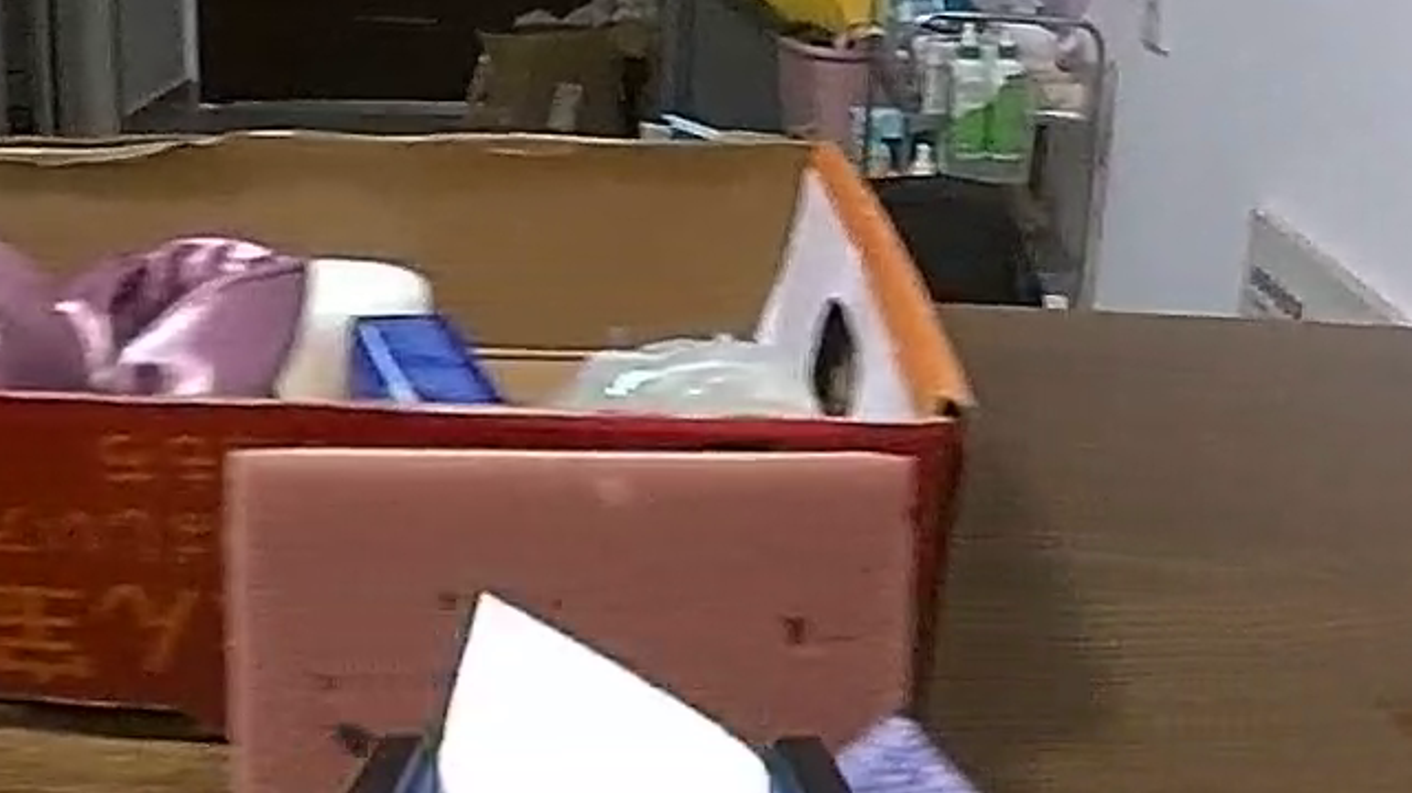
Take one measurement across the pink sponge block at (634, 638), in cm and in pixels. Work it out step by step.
Physical span ≈ 9.9 cm
Edge pixels: (230, 638), (913, 638)
Apparent span = 913 - 230 = 683 px
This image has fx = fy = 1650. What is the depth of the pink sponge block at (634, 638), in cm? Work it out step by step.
Depth = focal length × physical span / apparent span = 1650 × 9.9 / 683 = 23.9 cm
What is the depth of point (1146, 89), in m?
1.775
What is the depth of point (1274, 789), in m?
0.283
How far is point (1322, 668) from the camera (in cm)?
32.5
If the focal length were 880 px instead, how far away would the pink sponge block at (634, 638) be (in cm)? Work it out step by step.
Depth = focal length × physical span / apparent span = 880 × 9.9 / 683 = 12.8 cm
